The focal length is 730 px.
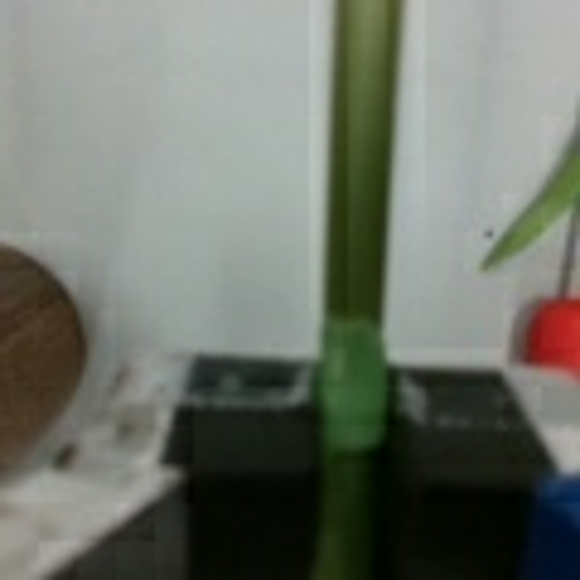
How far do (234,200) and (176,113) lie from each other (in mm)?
40

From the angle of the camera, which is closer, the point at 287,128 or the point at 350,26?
the point at 350,26

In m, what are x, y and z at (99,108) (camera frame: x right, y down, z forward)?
(-0.084, -0.080, 0.289)

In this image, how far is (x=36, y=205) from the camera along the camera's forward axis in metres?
0.296

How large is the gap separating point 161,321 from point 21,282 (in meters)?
0.059

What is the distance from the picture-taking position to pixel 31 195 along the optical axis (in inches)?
11.63

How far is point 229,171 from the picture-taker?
296mm

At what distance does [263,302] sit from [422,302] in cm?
6.7

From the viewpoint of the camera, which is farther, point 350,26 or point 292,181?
point 292,181

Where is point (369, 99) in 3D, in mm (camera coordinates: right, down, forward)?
(5, -19, 66)

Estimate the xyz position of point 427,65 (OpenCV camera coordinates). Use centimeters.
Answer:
(4.5, -9.7, 29.0)

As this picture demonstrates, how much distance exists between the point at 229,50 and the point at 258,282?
0.092 m

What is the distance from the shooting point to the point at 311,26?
286mm

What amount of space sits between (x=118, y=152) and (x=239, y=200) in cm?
5.1

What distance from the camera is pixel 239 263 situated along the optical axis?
11.94 inches

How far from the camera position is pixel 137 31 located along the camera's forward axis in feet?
0.933

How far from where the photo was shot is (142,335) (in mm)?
309

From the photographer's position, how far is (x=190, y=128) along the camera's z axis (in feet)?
0.957

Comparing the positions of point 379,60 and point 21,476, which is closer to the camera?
point 379,60

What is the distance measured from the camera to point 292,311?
0.308m

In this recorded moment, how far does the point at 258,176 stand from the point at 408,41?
79 millimetres
